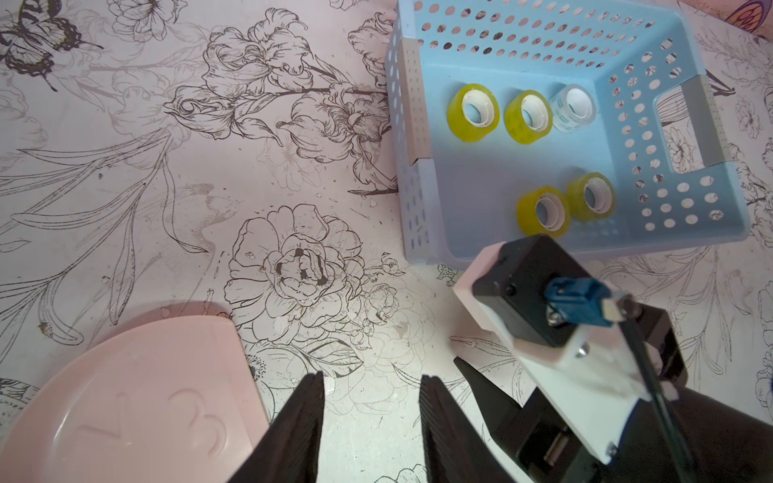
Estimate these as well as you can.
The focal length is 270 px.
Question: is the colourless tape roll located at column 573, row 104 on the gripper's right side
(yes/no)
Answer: Yes.

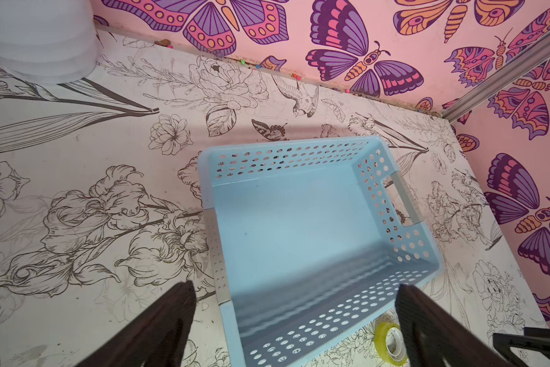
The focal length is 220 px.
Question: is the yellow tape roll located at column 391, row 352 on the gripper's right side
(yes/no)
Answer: Yes.

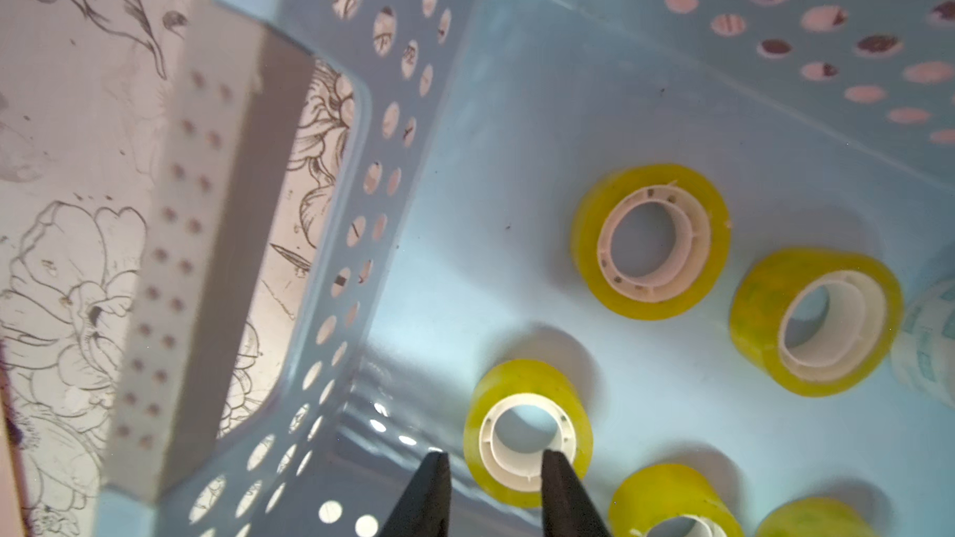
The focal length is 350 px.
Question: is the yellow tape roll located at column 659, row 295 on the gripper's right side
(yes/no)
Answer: Yes.

